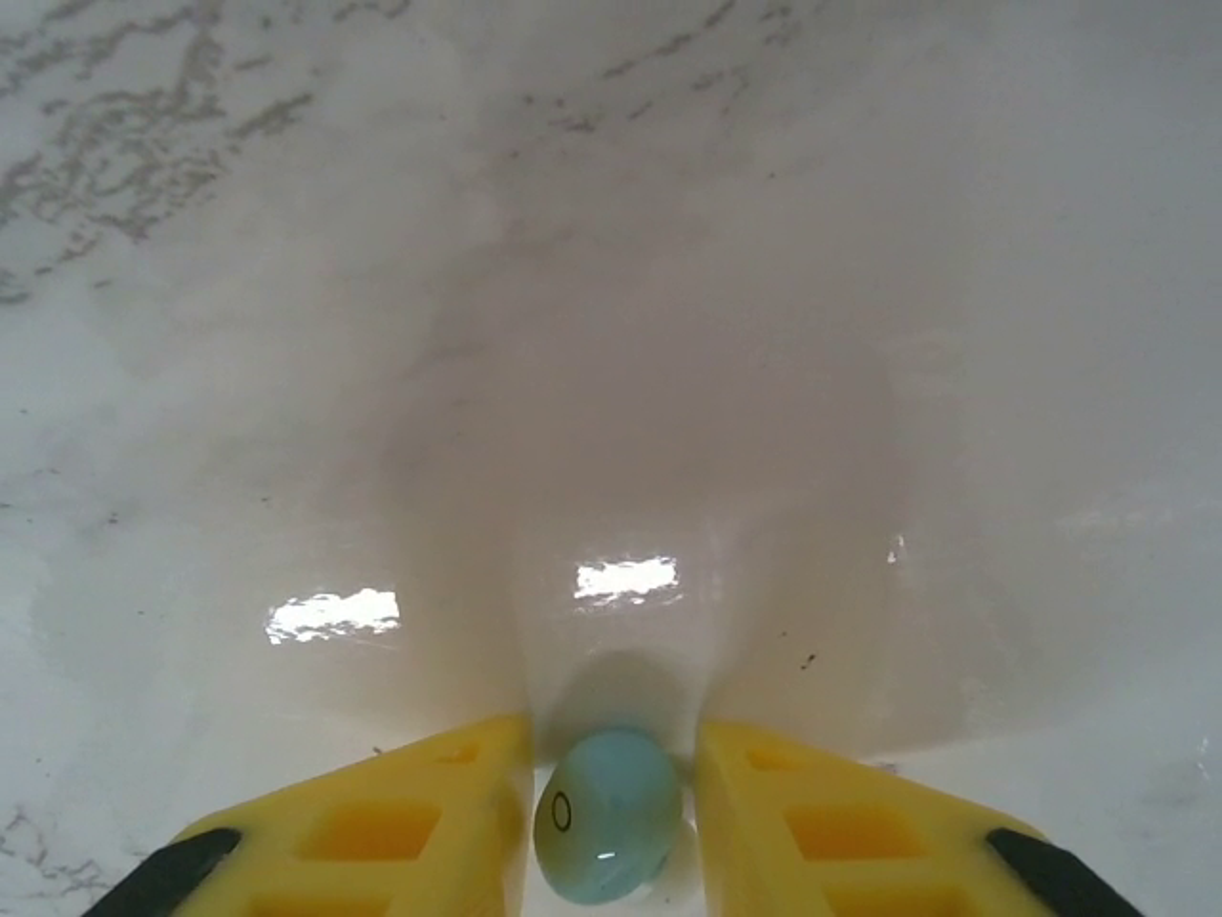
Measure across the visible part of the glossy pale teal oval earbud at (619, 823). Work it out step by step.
Physical size: about 1.6 cm
Opposite edges: (546, 786), (669, 848)
Size in the image = sqrt((669 - 546)^2 + (848 - 786)^2) = 138 px
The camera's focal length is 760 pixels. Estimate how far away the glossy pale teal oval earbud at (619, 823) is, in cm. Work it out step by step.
Distance from the camera = focal length * physical size / size in the image = 760 * 1.6 / 138 = 8.8 cm
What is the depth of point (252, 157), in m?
0.061
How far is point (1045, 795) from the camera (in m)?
0.093
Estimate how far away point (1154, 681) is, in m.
0.084
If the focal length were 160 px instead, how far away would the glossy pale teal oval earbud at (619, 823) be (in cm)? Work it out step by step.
Distance from the camera = focal length * physical size / size in the image = 160 * 1.6 / 138 = 1.9 cm
